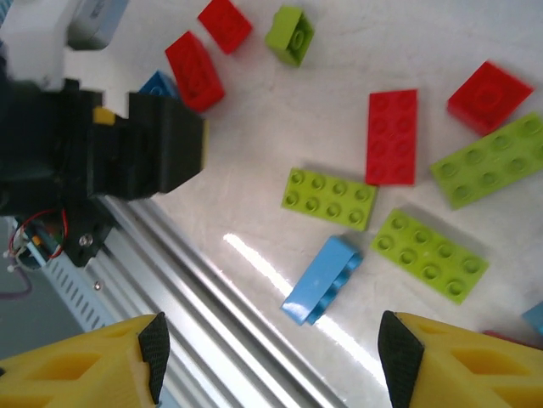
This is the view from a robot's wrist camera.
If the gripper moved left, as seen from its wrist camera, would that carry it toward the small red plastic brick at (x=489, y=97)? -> no
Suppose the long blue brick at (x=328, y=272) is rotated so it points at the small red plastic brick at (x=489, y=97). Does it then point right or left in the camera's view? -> right
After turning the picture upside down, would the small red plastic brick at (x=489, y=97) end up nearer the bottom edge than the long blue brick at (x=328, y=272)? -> yes
